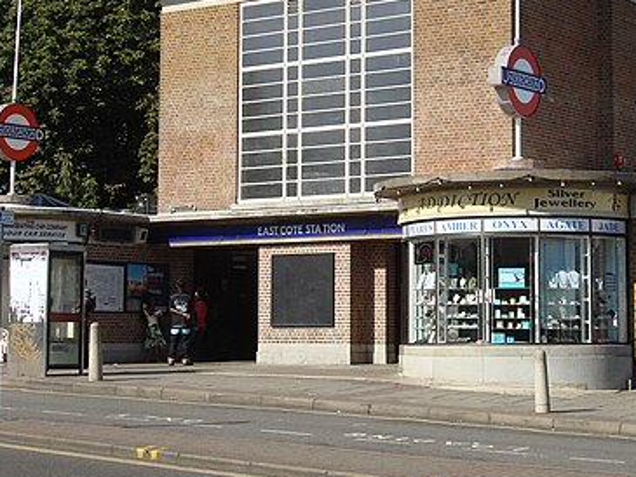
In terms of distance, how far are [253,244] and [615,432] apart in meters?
14.7

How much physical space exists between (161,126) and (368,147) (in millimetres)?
6057

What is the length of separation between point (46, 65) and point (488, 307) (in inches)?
816

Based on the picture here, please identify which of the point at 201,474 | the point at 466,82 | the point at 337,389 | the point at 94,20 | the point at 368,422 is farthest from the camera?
the point at 94,20

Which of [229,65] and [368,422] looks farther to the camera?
[229,65]

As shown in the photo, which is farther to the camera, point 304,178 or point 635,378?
point 304,178

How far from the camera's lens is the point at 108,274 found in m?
32.1

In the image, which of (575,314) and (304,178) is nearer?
(575,314)

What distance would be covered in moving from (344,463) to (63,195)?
28.7m

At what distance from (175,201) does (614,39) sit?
11322 mm

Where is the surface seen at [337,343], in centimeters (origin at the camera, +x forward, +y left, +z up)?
(3030, -44, -237)

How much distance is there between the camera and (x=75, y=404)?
21.4m

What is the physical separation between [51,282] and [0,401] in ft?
19.2

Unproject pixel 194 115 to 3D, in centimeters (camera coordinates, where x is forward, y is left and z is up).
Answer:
(3289, 304, 302)

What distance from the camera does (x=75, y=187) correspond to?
41149mm

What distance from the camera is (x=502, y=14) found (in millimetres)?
27662

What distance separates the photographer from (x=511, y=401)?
21.7m

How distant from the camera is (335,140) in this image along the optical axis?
30.7 meters

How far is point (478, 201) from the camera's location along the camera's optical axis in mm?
24331

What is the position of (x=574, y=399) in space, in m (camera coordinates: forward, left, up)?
(22.31, -4.28, -2.69)

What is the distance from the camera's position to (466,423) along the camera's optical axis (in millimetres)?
19597

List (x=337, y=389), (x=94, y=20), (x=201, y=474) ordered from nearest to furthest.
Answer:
(x=201, y=474) < (x=337, y=389) < (x=94, y=20)

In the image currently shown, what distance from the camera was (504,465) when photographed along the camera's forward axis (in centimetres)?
1364
